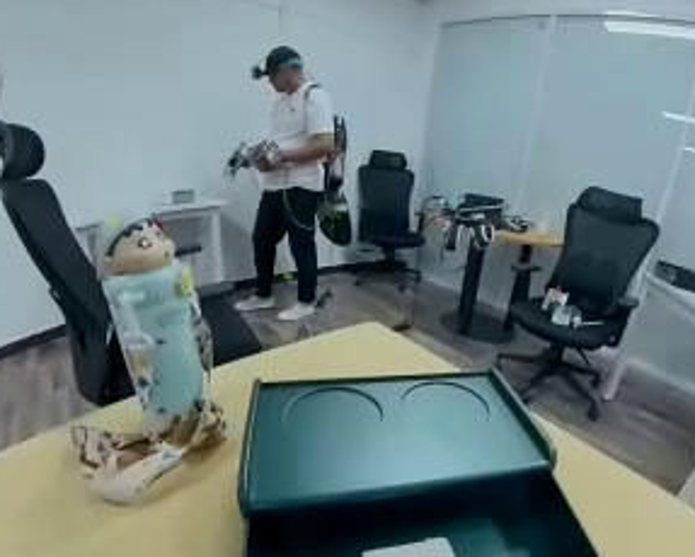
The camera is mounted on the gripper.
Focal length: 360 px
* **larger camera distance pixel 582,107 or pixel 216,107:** pixel 216,107
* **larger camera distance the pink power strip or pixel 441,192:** not in the image
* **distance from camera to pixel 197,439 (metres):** 0.3
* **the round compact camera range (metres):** round compact not visible
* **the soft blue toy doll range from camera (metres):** 0.3
